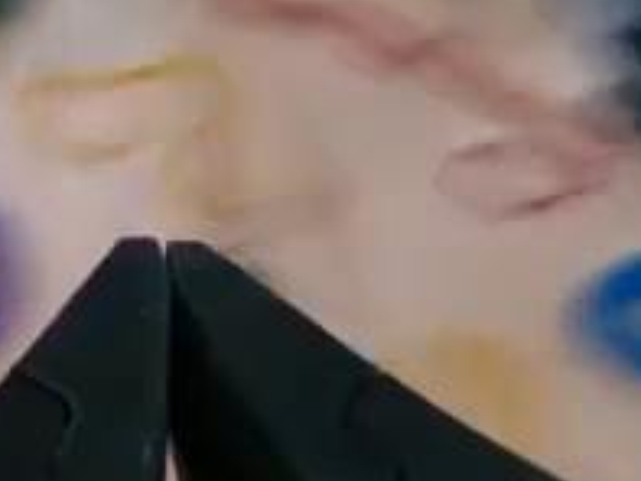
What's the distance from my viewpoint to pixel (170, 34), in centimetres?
Estimated at 36.4 cm.
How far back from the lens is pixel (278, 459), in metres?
Looks like 0.069 m.
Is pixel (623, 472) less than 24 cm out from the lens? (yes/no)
no
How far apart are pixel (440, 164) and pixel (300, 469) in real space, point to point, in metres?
Around 0.316 m.
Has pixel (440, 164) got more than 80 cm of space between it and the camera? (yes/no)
no
